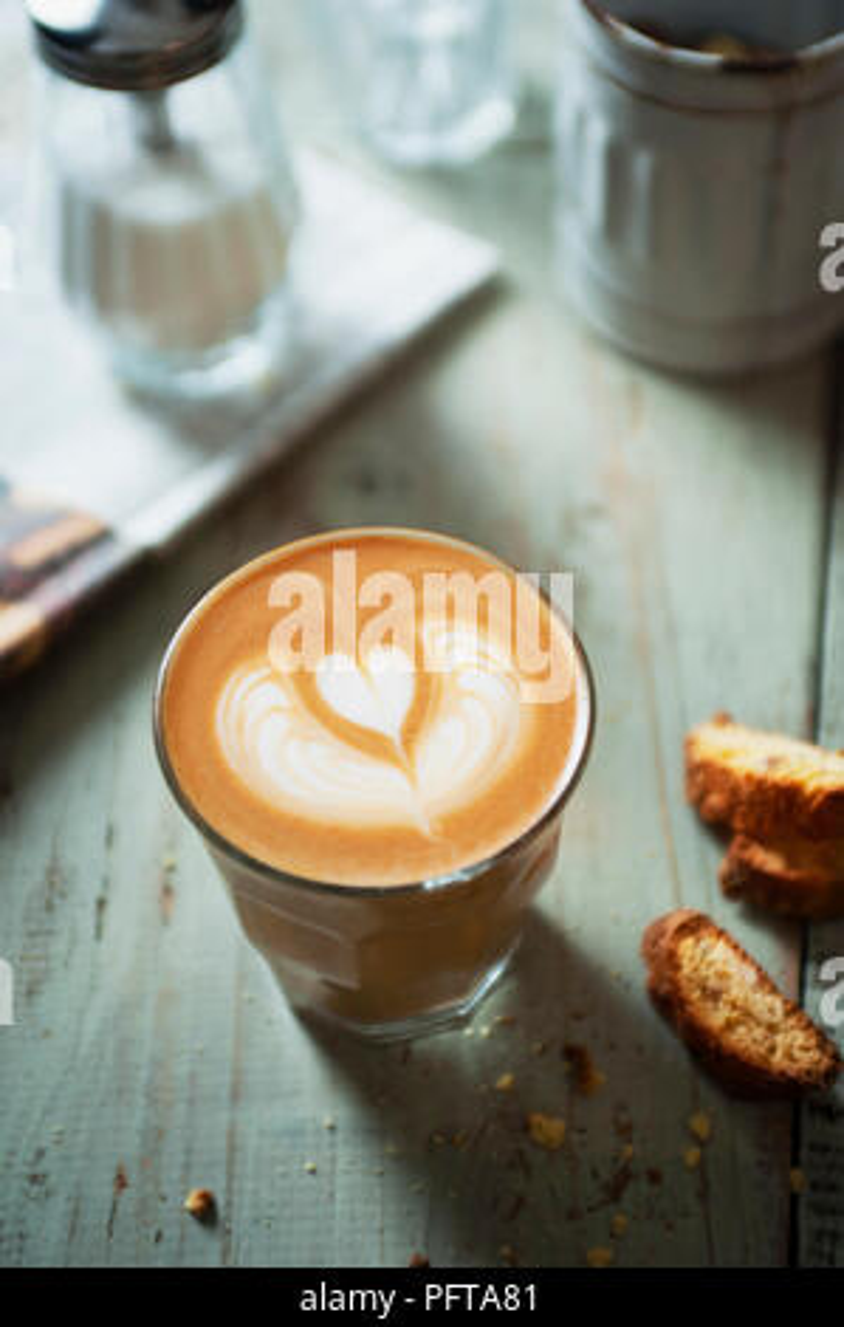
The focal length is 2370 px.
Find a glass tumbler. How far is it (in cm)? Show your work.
Location: (393, 921)
Opposite edges: (156, 741), (501, 972)
Size in pixels = √((501 − 156)² + (972 − 741)²) = 415 px
True size ≈ 8.2 cm
Distance from the camera = focal length × true size / size in pixels = 2370 × 8.2 / 415 = 46.8 cm
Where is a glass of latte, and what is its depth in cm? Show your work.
Location: (376, 766)
Opposite edges: (359, 535), (399, 1031)
Size in pixels = √((399 − 359)² + (1031 − 535)²) = 498 px
True size ≈ 10.0 cm
Distance from the camera = focal length × true size / size in pixels = 2370 × 10.0 / 498 = 47.6 cm
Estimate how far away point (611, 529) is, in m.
0.59
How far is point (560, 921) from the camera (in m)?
0.52
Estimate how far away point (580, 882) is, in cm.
53.0
